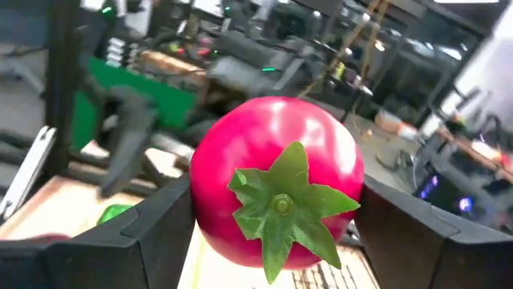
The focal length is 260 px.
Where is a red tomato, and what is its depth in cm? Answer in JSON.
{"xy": [275, 120], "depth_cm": 8.7}
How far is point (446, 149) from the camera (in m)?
3.368
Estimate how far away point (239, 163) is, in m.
0.085
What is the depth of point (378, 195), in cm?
8.5
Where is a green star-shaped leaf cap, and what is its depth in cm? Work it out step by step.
Position in the image: (287, 204)
Opposite edges: (248, 239), (340, 191)
Size in the image = sqrt((340 - 248)^2 + (239 - 191)^2) = 104 px
Real size: about 3.3 cm
Distance from the camera = focal length * real size / size in the image = 260 * 3.3 / 104 = 8.2 cm
